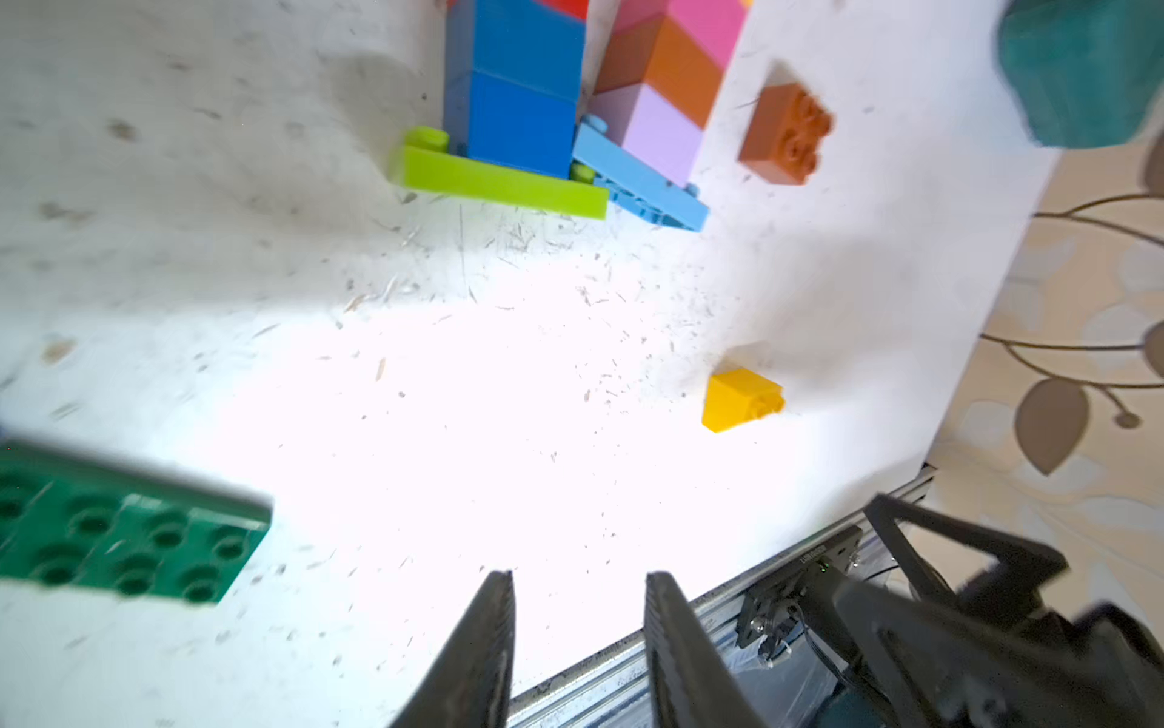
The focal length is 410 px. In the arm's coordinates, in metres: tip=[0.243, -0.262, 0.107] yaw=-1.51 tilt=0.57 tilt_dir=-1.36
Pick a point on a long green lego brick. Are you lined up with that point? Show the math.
Long green lego brick: pixel (99, 526)
Going straight down, the gripper lands at: (460, 417)
Offset right in the picture ≈ -0.103 m
Offset up in the picture ≈ 0.002 m
Picture right, in the arm's axes = (cos(yaw), sin(yaw)) = (cos(-1.51), sin(-1.51)) = (0.061, -0.998)
Picture up, in the arm's axes = (-sin(yaw), cos(yaw)) = (0.998, 0.061)
Move = offset right × picture right + offset up × picture up = -0.103 × (0.061, -0.998) + 0.002 × (0.998, 0.061) = (-0.004, 0.103) m
New position = tip + move = (0.243, -0.262) + (-0.004, 0.103) = (0.239, -0.159) m
Length of the move = √((-0.004)² + 0.103²) = 0.103 m
Lined up (within 0.02 m)? 0.103 ≥ 0.02, so no
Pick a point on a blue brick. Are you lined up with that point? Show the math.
Blue brick: pixel (507, 125)
Going straight down, the gripper lands at: (460, 417)
Offset right in the picture ≈ 0.014 m
Offset up in the picture ≈ 0.098 m
Picture right, in the arm's axes = (cos(yaw), sin(yaw)) = (cos(-1.51), sin(-1.51)) = (0.061, -0.998)
Picture up, in the arm's axes = (-sin(yaw), cos(yaw)) = (0.998, 0.061)
Move = offset right × picture right + offset up × picture up = 0.014 × (0.061, -0.998) + 0.098 × (0.998, 0.061) = (0.099, -0.008) m
New position = tip + move = (0.243, -0.262) + (0.099, -0.008) = (0.342, -0.270) m
Length of the move = √(0.099² + (-0.008)²) = 0.099 m
Lined up (within 0.02 m)? 0.099 ≥ 0.02, so no
